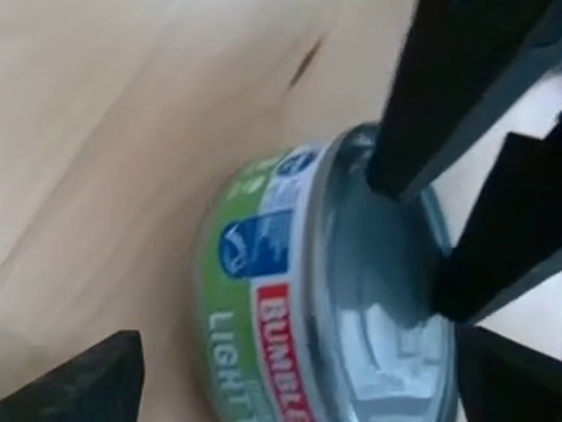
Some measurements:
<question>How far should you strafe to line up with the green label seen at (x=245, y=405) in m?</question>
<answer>Left 0.009 m.</answer>
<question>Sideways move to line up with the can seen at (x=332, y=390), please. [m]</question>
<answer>Right 0.008 m.</answer>
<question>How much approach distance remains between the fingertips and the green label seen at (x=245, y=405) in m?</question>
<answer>0.008 m.</answer>
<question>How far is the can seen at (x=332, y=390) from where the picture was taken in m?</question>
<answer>0.108 m.</answer>
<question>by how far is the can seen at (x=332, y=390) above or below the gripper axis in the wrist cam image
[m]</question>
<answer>Down 0.004 m.</answer>
